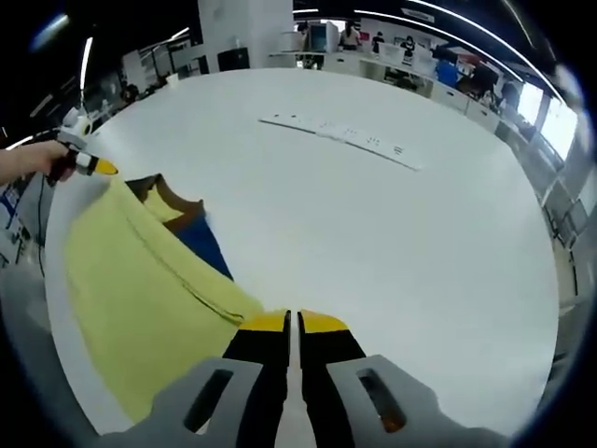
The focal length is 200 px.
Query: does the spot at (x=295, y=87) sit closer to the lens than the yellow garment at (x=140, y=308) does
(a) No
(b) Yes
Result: (a) No
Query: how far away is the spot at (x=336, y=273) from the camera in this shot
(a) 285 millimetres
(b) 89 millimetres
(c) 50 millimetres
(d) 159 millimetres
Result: (d) 159 millimetres
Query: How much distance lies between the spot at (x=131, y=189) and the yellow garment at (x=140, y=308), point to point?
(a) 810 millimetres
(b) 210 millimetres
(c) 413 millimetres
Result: (b) 210 millimetres
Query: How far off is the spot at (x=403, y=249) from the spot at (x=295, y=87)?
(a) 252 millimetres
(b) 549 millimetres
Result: (b) 549 millimetres
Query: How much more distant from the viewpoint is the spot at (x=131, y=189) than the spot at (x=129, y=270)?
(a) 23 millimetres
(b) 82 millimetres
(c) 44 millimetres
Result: (b) 82 millimetres
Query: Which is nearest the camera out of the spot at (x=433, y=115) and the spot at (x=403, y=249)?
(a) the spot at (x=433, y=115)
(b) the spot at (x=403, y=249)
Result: (b) the spot at (x=403, y=249)
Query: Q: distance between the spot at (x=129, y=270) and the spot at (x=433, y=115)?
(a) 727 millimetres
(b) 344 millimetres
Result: (a) 727 millimetres
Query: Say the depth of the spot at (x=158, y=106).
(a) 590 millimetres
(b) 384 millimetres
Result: (a) 590 millimetres
